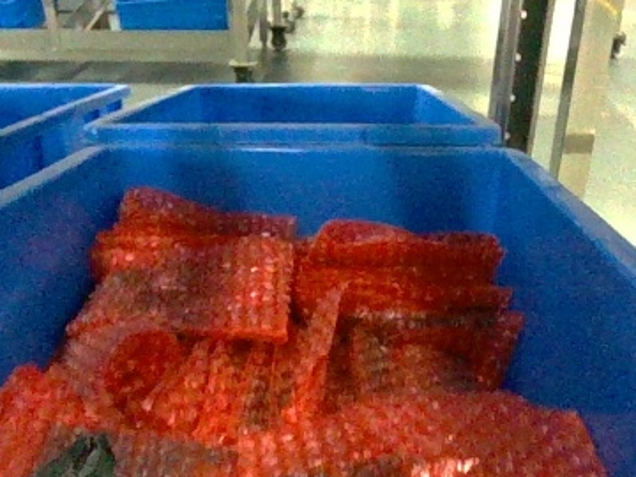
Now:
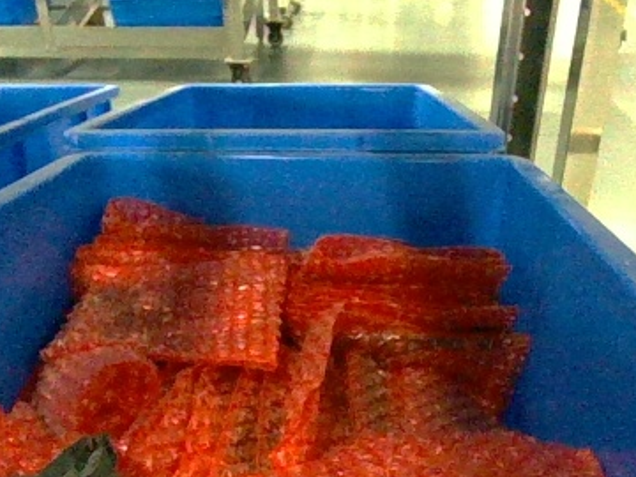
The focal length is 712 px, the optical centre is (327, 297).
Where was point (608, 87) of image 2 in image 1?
[603, 88]
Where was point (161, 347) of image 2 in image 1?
[179, 321]
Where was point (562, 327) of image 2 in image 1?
[552, 302]
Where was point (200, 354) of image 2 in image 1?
[215, 328]
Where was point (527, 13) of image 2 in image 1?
[523, 15]
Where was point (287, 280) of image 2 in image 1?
[295, 262]
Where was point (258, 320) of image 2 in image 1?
[269, 298]
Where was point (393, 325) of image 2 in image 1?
[394, 304]
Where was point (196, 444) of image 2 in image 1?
[214, 405]
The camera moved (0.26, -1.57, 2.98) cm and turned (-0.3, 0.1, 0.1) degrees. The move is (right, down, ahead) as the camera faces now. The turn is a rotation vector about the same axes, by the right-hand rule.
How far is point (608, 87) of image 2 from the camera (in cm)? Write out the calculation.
In image 1: (603, 88)
Lens distortion: small
Without the rotation = (603, 88) rotated by (0.3, -0.1, -0.1) degrees = (602, 84)
Disparity in x = 602 - 608 = -6 px, too small to triangulate
Depth by eye ≈ 77.8 cm
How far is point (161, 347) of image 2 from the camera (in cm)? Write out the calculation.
In image 1: (179, 321)
Lens distortion: small
Without the rotation = (179, 321) rotated by (0.3, -0.1, -0.1) degrees = (178, 318)
Disparity in y = 318 - 347 = -29 px
Pixels from centre = 318 - 297 = 21 px
Depth = (focal length × move down - pixels from centre × move ahead) / disparity = (712 × (-1.57) - 21 × 2.98) / (-29) = (-1117.84 - 62.58) / (-29) = -1180.42 / (-29) = 40.7 cm
